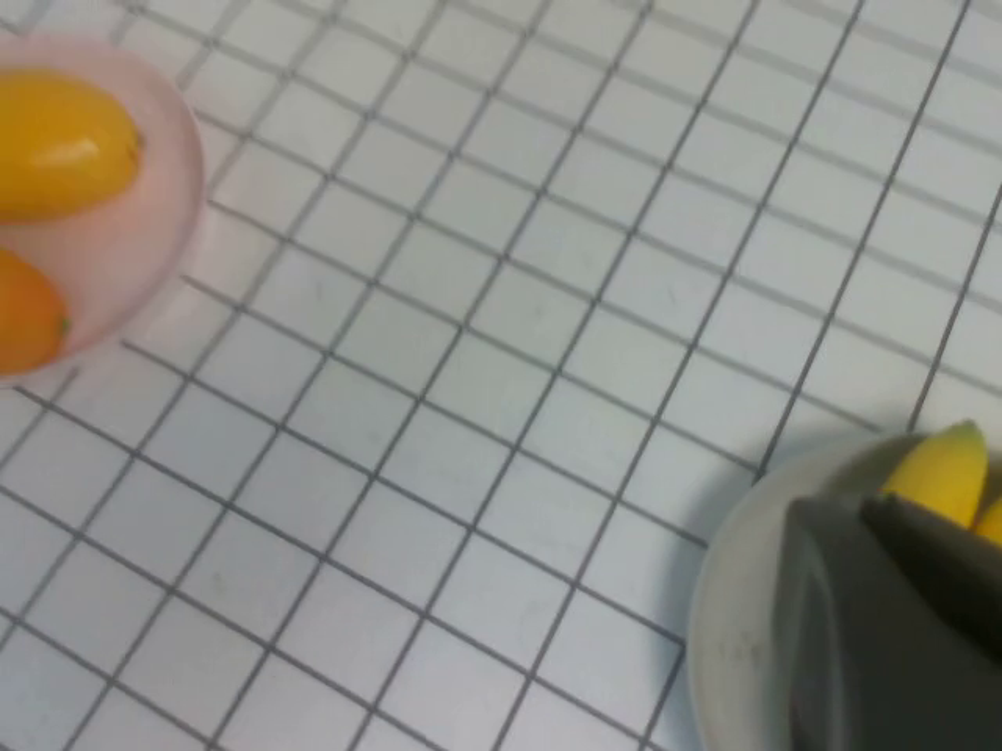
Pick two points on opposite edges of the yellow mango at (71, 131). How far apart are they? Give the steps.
True span ~ 6.4 cm
Opposite edges: (71, 75), (71, 212)
Span in the image = 212 - 75 = 137 px
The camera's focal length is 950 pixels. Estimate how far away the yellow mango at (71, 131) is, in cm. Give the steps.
Distance = focal length * true span / span in the image = 950 * 6.4 / 137 = 44.4 cm
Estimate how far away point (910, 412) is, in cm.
41.5
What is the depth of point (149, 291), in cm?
44.7
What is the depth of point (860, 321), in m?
0.434
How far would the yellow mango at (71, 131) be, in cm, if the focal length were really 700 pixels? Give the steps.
Distance = focal length * true span / span in the image = 700 * 6.4 / 137 = 32.7 cm
